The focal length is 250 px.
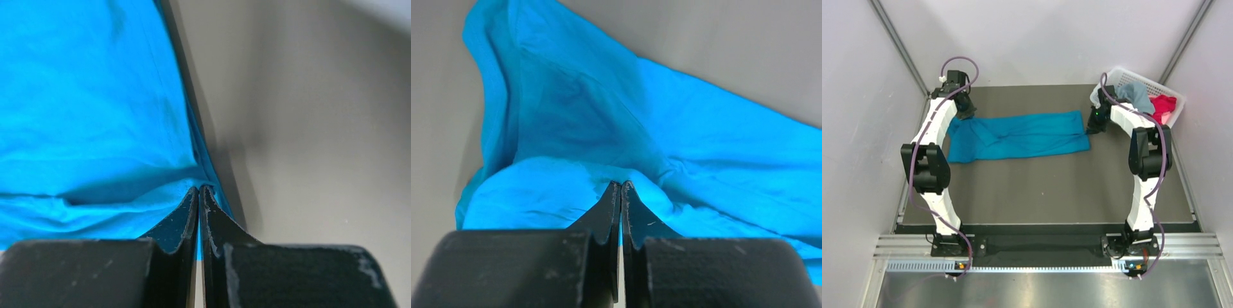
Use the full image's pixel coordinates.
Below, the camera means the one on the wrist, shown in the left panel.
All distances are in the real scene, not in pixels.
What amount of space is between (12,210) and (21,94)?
5.33 inches

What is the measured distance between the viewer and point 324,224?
172 mm

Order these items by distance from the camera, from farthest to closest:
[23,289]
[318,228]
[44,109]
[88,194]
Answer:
[88,194]
[44,109]
[318,228]
[23,289]

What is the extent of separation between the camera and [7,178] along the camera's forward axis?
0.249m

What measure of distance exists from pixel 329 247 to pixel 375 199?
14.8 cm

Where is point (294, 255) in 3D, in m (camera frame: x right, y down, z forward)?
(0.012, 0.013, 0.033)

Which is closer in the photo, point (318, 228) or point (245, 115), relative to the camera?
point (245, 115)

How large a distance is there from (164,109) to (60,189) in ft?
0.473

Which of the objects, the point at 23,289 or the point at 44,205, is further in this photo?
the point at 44,205

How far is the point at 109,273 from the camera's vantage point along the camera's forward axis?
1.21 inches

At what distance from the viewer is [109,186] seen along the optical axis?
21.2 cm

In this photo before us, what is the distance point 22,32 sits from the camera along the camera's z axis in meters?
0.167

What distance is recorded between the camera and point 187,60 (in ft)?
0.485

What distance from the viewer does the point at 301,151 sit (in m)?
0.152

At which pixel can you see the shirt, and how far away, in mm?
(83, 109), 184 mm

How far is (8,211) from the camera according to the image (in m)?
0.262

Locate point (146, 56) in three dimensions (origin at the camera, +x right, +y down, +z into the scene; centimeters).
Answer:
(-3.6, -6.0, 15.0)

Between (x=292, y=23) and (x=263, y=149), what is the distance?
0.071 metres
